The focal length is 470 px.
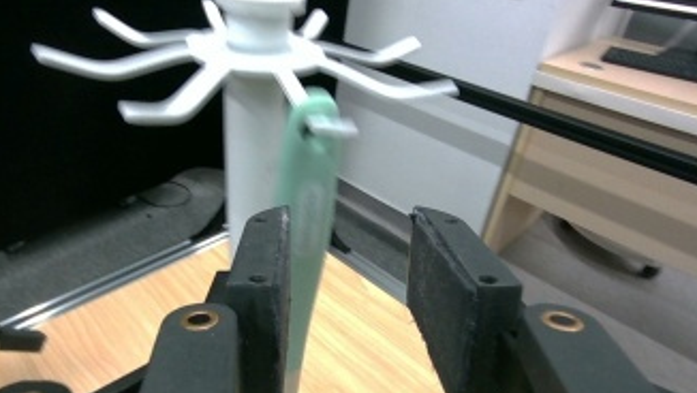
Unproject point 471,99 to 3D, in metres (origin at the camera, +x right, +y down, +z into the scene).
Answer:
(0.290, -0.231, 1.144)

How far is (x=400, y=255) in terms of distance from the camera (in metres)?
1.737

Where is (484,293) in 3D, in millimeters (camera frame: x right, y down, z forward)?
(21, 15, 74)

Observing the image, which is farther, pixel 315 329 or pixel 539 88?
pixel 539 88

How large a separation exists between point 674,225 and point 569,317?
4.665 feet

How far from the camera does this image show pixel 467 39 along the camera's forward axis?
1389 mm

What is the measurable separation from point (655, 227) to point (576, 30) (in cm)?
59.0

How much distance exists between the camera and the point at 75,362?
19.56 inches

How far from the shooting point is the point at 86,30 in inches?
47.71

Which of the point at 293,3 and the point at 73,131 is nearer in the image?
the point at 293,3

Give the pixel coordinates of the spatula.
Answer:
(308, 238)

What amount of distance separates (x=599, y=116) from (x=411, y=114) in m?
0.571

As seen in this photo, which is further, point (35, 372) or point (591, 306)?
point (591, 306)

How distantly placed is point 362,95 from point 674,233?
40.80 inches

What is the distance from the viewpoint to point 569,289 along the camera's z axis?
5.394ft

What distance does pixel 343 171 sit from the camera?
1.938m

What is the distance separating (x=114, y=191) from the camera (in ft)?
5.016

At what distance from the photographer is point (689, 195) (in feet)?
3.970
